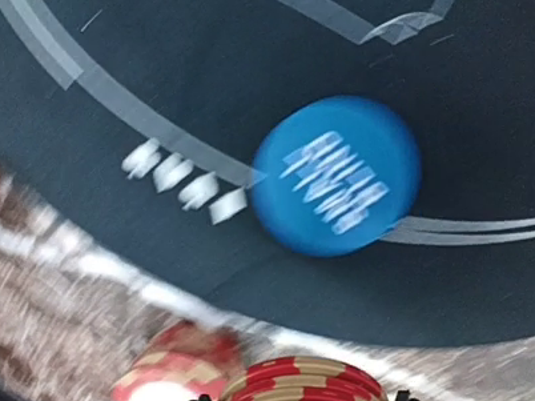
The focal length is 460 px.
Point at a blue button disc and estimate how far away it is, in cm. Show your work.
Position in the image: (337, 165)
Edge pixels: (258, 214), (412, 137)
Span in the image = √((412 − 258)² + (214 − 137)²) = 172 px
Actual span ≈ 5.5 cm
Depth = focal length × actual span ÷ span in the image = 460 × 5.5 ÷ 172 = 14.7 cm
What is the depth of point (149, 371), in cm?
13.9
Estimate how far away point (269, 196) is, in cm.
14.3
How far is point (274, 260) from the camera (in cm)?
15.3
